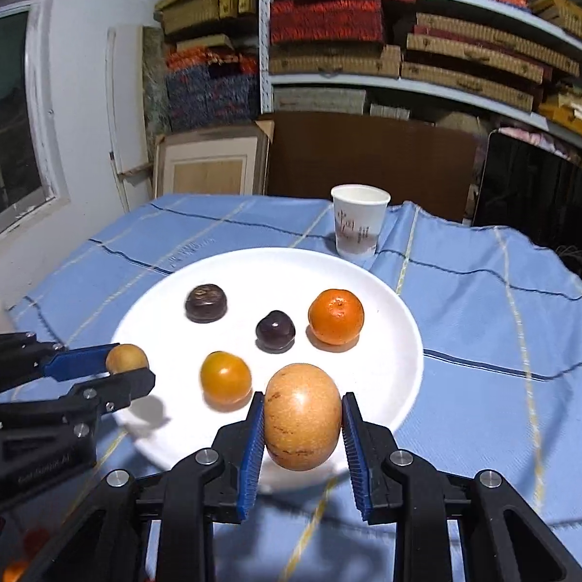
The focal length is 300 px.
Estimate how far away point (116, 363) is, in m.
0.149
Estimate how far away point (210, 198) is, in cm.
56.2
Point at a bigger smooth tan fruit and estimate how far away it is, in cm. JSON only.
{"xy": [302, 415], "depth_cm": 10.4}
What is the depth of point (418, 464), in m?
0.075
